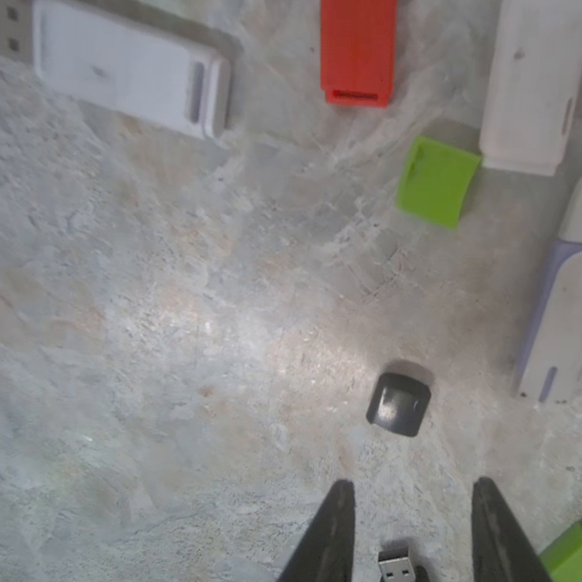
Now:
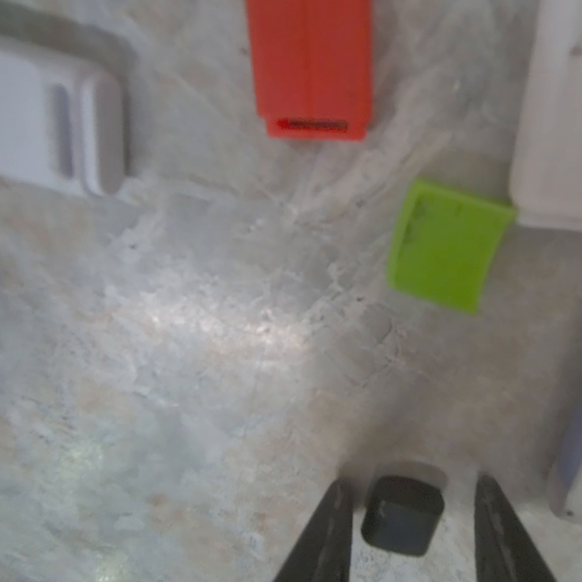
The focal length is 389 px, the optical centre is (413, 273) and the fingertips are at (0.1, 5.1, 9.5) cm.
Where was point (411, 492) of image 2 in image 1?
[406, 381]
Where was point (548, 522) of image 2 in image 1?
[511, 421]
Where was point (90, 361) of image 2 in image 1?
[175, 268]
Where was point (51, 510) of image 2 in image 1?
[121, 398]
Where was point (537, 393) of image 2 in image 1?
[500, 304]
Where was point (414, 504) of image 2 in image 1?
[409, 390]
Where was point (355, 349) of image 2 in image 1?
[370, 264]
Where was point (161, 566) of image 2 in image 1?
[201, 455]
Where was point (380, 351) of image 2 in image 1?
[388, 266]
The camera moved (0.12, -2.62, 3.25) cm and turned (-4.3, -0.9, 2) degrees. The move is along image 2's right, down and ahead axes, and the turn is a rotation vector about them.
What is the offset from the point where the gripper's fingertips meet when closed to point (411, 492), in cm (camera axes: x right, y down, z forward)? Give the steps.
Match in image 1: (406, 381)
Lens distortion: small
With the camera's turn undone = (406, 381) rotated by (4.3, 0.9, -2) degrees = (415, 350)
Shift in y = 350 − 492 = -142 px
Pixels from centre = 350 − 273 = 77 px
Depth = (focal length × move down − pixels from centre × move ahead) / shift = (389 × (-2.62) − 77 × 3.25) / (-142) = (-1019.18 − 250.25) / (-142) = -1269.43 / (-142) = 8.9 cm
Right of the camera ≈ 0.0 cm
Down from the camera ≈ 4.7 cm
Offset = (right, down, depth) − fingertips = (0.0, 4.7, 8.9) − (0.1, 5.1, 9.5) = (-0.1, -0.4, -0.6) cm
Would the fingertips close on that exact spot? yes
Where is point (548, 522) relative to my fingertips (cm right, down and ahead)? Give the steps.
Match in image 1: (511, 421)
Lens distortion: small
With the camera's turn undone = (511, 421) rotated by (4.3, 0.9, -2) degrees = (520, 385)
Shift in y = 385 − 522 = -137 px
Pixels from centre = 385 − 273 = 112 px
Depth = (focal length × move down − pixels from centre × move ahead) / shift = (389 × (-2.62) − 112 × 3.25) / (-137) = (-1019.18 − 364) / (-137) = -1383.18 / (-137) = 10.1 cm
Right of the camera ≈ 3.5 cm
Down from the camera ≈ 6.0 cm
Offset = (right, down, depth) − fingertips = (3.5, 6.0, 10.1) − (0.1, 5.1, 9.5) = (3.4, 0.9, 0.6) cm
Would the fingertips close on that exact spot? maybe
